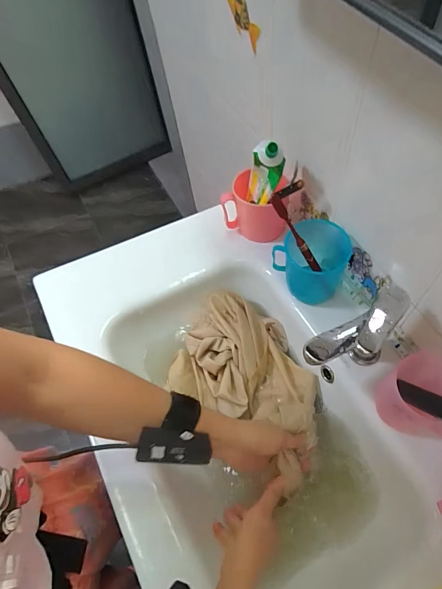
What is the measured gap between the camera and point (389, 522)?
40.8 centimetres

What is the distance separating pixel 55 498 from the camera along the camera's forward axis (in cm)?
40.0

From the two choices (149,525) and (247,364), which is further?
(247,364)

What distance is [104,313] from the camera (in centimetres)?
68.4

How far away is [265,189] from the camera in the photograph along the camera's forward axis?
0.579 m

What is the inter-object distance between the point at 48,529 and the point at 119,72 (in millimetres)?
1593

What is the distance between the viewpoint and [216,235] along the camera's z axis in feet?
2.191

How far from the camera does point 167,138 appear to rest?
182.8 cm

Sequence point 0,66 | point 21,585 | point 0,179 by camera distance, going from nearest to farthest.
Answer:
point 21,585 → point 0,66 → point 0,179

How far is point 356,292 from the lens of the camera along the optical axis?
0.555 metres

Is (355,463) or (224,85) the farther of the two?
(224,85)

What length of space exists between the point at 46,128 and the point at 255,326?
1.649m

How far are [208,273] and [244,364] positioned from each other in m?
0.189

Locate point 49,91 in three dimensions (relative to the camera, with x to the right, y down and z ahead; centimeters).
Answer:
(-66.0, -80.1, 166.0)

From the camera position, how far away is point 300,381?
1.756 ft

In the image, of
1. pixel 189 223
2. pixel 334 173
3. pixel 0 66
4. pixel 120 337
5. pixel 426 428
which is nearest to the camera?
pixel 426 428

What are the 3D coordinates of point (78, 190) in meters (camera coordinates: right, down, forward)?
(-0.689, -0.504, 2.001)

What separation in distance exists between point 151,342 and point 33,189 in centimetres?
172.4

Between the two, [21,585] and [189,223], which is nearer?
[21,585]

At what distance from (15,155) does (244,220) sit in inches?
67.35

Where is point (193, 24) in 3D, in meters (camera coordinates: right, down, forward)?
(-0.050, -0.723, 1.068)

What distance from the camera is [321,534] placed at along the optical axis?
0.437 meters

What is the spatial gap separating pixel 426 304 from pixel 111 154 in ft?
6.013
